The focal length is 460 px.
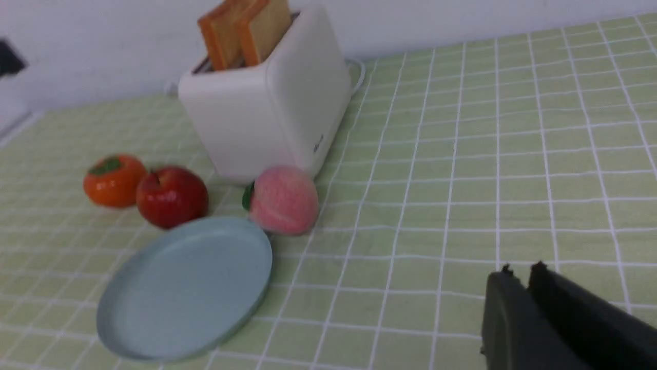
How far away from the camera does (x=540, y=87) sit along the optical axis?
1.948 feet

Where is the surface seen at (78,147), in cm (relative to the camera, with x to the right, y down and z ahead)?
(-48.5, -8.7, 87.6)

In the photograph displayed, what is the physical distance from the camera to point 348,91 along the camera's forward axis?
652 mm

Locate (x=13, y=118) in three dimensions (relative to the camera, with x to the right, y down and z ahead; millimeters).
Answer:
(-789, -183, 1134)

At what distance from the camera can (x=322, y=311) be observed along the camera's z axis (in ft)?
1.406

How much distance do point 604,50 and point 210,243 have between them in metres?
0.560

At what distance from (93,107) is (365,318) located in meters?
0.877

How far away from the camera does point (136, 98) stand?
3.221ft

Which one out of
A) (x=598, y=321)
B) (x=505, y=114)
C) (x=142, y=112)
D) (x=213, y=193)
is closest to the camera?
(x=598, y=321)

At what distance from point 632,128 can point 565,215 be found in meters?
0.145

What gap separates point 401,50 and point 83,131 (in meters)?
0.639

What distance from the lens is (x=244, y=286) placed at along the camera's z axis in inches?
18.38

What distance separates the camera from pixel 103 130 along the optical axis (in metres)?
0.897

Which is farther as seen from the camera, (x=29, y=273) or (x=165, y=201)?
(x=29, y=273)

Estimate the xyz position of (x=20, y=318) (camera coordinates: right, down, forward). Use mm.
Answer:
(-367, 144, 537)

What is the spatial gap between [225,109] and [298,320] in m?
0.232

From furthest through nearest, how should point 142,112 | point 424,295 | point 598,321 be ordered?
point 142,112, point 424,295, point 598,321

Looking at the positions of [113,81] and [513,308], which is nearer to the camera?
[513,308]

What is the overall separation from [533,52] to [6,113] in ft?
3.872

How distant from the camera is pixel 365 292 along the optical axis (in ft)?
1.412

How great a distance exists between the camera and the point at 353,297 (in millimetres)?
430

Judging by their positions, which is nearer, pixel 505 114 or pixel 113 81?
pixel 505 114

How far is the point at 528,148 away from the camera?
51.5 cm
